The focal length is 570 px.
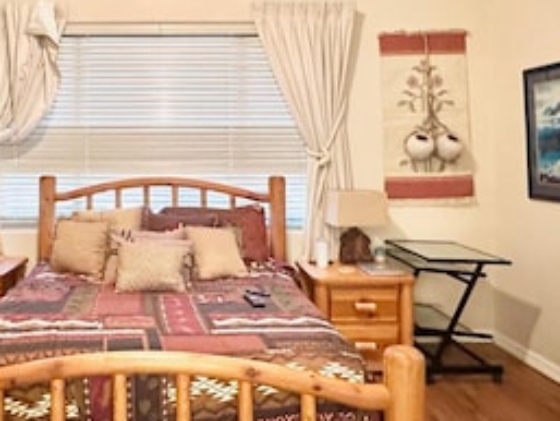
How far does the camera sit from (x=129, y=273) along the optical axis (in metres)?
2.73

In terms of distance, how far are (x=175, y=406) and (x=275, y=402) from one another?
0.30 meters

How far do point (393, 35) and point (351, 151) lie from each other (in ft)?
2.61

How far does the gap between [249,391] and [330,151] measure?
2.23 metres

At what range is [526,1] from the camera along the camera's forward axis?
3.58 m

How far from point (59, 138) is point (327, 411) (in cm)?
249

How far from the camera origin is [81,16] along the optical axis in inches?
133

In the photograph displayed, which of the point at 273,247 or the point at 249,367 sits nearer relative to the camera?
the point at 249,367

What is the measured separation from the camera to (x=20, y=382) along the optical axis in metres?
1.57

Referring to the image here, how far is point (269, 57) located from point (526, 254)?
75.4 inches

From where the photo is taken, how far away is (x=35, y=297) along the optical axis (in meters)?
2.47

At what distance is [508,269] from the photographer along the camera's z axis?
3.97m

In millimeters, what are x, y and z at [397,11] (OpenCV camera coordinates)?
(732, -1314, 3798)

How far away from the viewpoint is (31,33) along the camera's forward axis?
128 inches

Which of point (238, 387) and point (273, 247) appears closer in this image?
point (238, 387)

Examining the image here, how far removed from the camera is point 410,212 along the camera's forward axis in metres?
3.97

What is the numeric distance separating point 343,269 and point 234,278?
707 mm

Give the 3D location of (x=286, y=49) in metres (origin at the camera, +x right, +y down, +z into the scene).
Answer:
(0.02, -1.04, 3.60)

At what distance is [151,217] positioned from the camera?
327 cm

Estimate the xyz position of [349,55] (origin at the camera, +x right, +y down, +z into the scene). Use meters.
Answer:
(0.42, -1.02, 3.75)

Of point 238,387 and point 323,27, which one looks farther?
point 323,27
